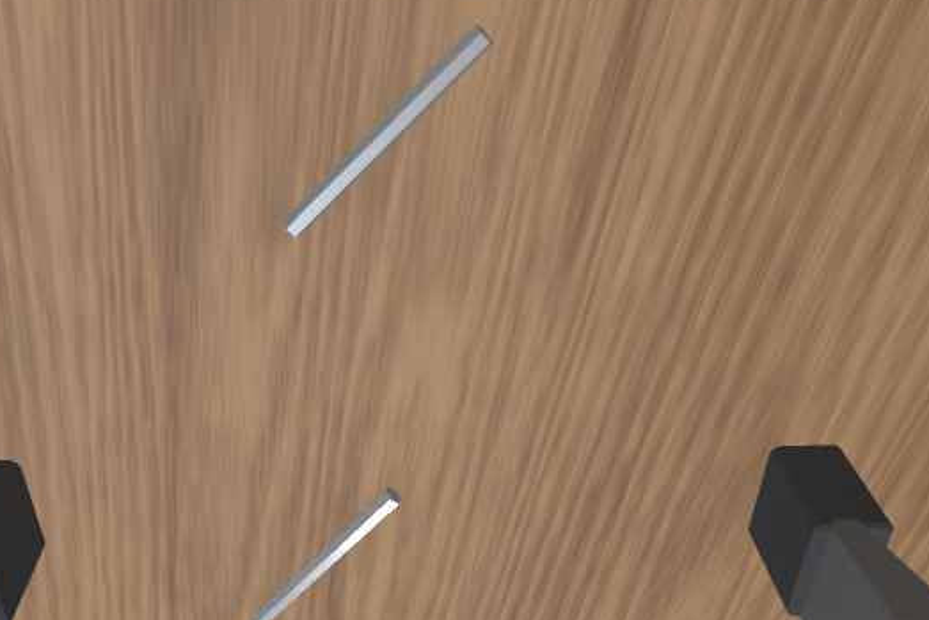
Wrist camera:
the point at (70, 455) left/right from fingers: 7 centimetres left
the driver bit located at (389, 128) along-axis offset from the jaw tips: 6 centimetres
the driver bit located at (327, 556) forward offset from the jaw tips along the gripper's axis: 6 centimetres
the driver bit located at (327, 556) L/R of the jaws: left
side offset from the fingertips to the point at (141, 31): 4 centimetres left
the point at (70, 455) forward distance from tips along the gripper's axis: 7 centimetres
axial distance tip to the point at (141, 31): 6 centimetres
